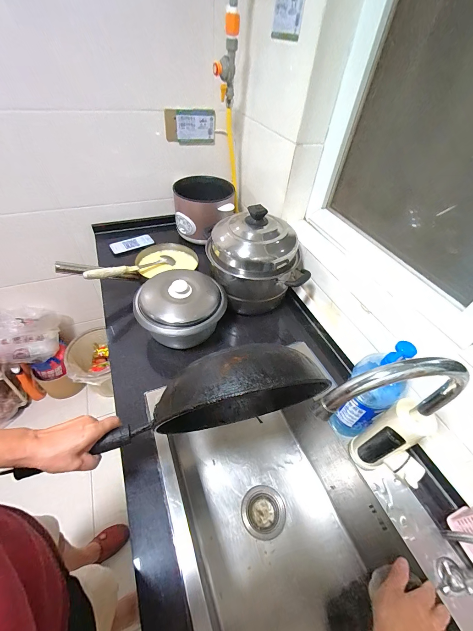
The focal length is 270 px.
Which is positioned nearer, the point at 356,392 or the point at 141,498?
the point at 356,392

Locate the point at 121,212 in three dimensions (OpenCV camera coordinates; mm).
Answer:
(-445, -397, 1033)

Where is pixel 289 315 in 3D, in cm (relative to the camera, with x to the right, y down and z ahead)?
(16.4, -0.1, 82.0)

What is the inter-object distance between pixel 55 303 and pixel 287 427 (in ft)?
4.357

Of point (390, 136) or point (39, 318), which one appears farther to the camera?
point (39, 318)

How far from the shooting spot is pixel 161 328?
0.622 metres

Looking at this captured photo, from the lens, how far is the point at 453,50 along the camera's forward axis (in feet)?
1.682

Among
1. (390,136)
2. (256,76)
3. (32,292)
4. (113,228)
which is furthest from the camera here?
(32,292)

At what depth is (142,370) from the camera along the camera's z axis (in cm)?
69.5

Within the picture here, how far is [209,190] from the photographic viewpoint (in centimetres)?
107.6

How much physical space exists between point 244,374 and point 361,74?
27.97 inches

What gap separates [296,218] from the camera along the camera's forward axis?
0.866m

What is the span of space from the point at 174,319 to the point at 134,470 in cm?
31.8

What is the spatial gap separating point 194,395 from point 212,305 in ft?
1.094

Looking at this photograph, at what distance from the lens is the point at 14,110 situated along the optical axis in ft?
2.748

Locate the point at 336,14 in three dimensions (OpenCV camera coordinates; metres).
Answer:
(0.212, -0.640, 0.569)

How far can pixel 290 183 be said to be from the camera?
0.793m

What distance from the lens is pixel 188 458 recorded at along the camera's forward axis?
0.879 meters

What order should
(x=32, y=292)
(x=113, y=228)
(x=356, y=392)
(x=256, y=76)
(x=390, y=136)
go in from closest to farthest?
(x=356, y=392) → (x=390, y=136) → (x=256, y=76) → (x=113, y=228) → (x=32, y=292)

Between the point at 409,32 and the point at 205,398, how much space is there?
0.810 meters

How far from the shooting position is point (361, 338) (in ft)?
2.190

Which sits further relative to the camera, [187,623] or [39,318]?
[39,318]

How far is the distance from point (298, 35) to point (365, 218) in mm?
462
